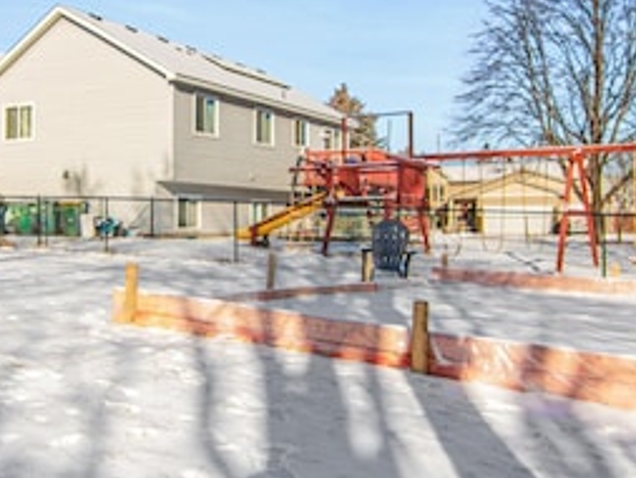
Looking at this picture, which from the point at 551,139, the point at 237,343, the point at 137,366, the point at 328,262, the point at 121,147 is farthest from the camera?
the point at 551,139

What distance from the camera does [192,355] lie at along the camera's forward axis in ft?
20.0

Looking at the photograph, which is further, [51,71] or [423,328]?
[51,71]

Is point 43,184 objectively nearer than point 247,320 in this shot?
No

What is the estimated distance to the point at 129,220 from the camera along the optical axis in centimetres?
2276

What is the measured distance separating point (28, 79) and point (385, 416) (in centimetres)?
2225

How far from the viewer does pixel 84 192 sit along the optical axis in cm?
2350

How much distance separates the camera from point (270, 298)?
9.62m

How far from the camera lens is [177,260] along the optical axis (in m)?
14.9

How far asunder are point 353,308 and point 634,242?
19639 millimetres

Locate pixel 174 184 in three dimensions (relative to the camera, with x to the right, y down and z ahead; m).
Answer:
(-4.23, -1.59, 23.11)

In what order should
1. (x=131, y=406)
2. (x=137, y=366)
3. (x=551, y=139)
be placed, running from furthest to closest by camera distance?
(x=551, y=139)
(x=137, y=366)
(x=131, y=406)

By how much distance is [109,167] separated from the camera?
76.2ft

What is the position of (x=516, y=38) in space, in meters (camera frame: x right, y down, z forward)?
(7.03, -7.36, 30.60)

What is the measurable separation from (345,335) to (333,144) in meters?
29.3

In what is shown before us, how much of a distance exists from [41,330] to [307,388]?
2400 mm

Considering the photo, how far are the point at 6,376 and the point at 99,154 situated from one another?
19.3 meters

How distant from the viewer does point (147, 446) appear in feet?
13.4

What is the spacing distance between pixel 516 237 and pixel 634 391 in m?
24.4

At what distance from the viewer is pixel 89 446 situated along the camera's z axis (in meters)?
3.96

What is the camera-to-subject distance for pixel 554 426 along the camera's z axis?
5316mm

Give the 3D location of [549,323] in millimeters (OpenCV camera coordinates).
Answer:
(2383, 866, 9293)

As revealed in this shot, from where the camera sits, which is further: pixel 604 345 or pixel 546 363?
pixel 604 345
